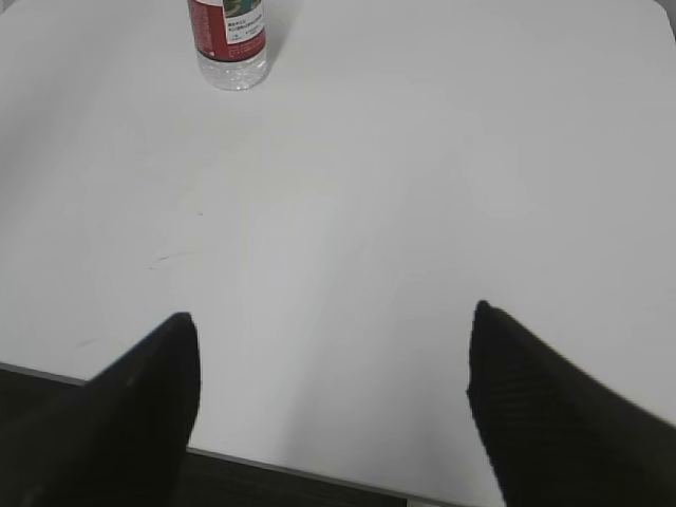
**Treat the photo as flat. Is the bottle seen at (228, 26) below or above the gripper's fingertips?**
above

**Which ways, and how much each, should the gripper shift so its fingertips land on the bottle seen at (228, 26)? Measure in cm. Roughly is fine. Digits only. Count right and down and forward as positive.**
(-8, -5, 36)

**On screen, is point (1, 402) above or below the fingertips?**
below

